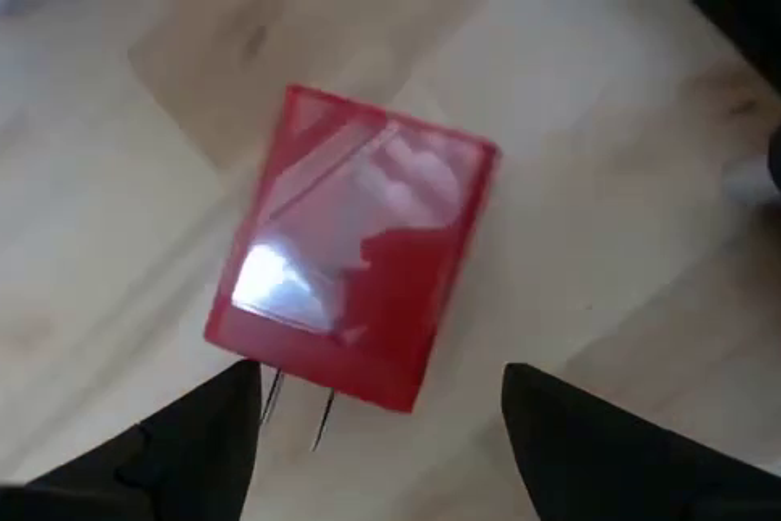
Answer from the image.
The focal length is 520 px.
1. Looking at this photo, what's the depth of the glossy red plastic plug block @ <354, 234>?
104 mm
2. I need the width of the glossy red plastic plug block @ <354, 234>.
43 mm
